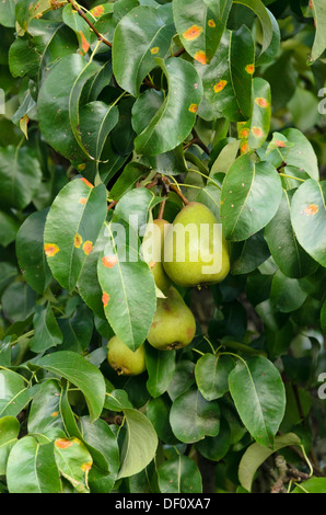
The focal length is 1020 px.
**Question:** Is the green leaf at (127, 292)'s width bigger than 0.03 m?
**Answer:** Yes.

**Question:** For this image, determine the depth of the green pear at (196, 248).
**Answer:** Roughly 0.955 m.

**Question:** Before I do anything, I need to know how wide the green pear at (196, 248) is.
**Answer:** It measures about 0.060 m.

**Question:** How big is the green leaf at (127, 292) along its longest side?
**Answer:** It's about 0.111 m long.

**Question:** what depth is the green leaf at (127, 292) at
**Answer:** It's about 0.913 m away.

